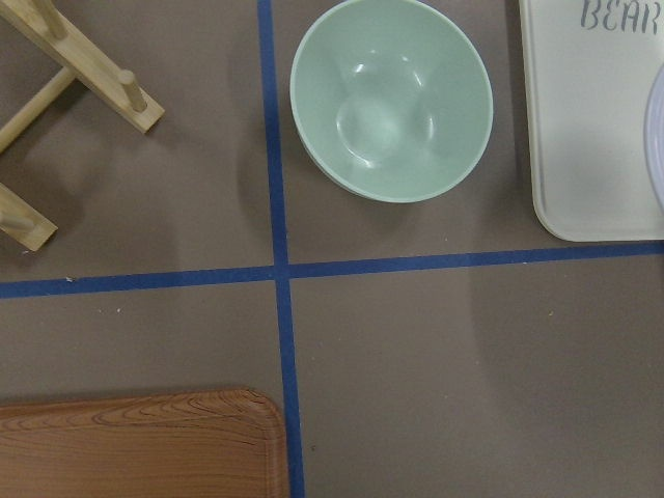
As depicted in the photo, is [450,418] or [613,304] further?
[613,304]

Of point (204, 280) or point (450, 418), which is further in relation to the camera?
point (450, 418)

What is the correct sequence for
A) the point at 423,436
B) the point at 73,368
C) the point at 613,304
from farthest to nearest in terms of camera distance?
the point at 613,304 → the point at 423,436 → the point at 73,368

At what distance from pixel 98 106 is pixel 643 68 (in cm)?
43.7

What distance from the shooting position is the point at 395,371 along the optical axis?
0.353 m

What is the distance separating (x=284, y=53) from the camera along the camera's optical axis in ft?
1.147

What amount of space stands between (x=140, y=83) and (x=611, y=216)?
37.6 cm

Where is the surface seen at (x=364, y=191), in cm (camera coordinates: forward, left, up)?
(30.1, -2.0, 3.7)

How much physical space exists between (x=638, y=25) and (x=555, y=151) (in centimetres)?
14.5

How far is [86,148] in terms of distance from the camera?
12.54 inches

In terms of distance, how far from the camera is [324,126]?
33.1 cm

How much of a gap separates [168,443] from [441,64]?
30.6 cm

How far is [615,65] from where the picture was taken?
15.90 inches

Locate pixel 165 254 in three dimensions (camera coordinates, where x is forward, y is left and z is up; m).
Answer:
(0.325, 0.112, -0.002)

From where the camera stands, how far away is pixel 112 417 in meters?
0.300

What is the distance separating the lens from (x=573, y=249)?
1.277ft

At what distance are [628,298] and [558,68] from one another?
19.7 centimetres

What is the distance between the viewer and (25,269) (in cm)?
30.7

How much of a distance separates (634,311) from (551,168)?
13.9 centimetres

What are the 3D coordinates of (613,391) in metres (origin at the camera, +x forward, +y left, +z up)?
(0.386, -0.227, -0.113)

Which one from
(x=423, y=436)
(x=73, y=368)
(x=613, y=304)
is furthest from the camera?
(x=613, y=304)

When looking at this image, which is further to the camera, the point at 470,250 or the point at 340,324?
the point at 470,250

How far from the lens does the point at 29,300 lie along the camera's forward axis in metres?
0.306
